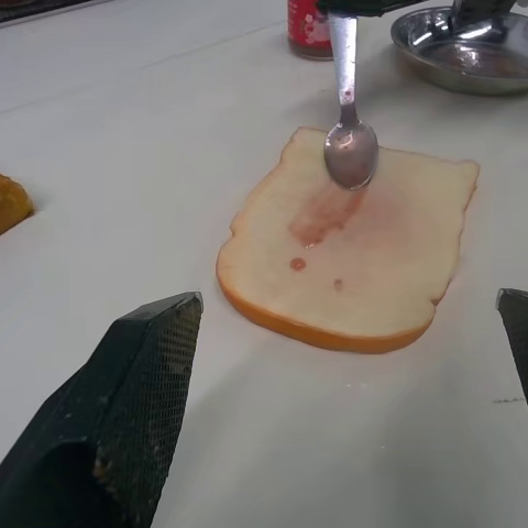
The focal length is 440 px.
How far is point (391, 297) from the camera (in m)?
0.175
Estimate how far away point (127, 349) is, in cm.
6.9
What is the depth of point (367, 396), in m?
0.156
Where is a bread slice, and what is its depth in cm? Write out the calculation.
Location: (348, 249)
Endpoints: (235, 216), (455, 268)
Size in pixels = √((455 − 235)² + (268 − 216)²) = 226 px
True size ≈ 10.2 cm
Depth = focal length × true size / size in pixels = 440 × 10.2 / 226 = 19.9 cm
